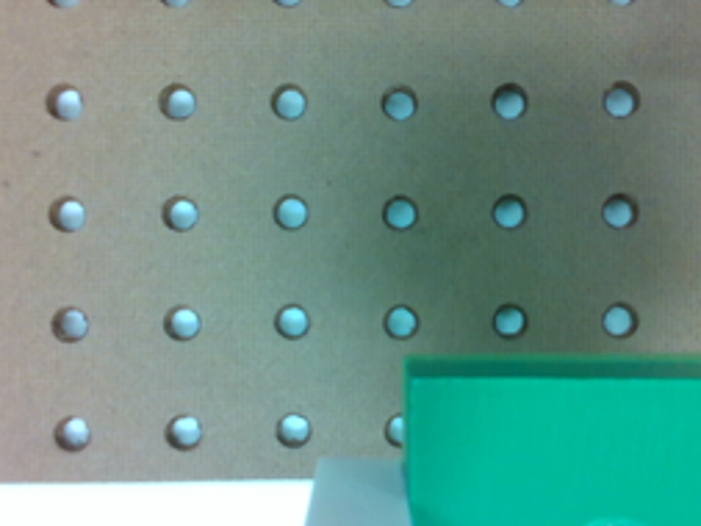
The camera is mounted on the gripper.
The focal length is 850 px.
[request] depth of the spot at pixel <574, 474>
a: 13 mm
b: 27 mm
c: 117 mm
d: 56 mm
[reply] c
[request] At what distance from the camera does the spot at pixel <453, 42> appear?
a: 189 mm
b: 312 mm
[reply] a
[request] please estimate depth for the spot at pixel <217, 211>
a: 93 mm
b: 192 mm
c: 397 mm
d: 822 mm
[reply] b
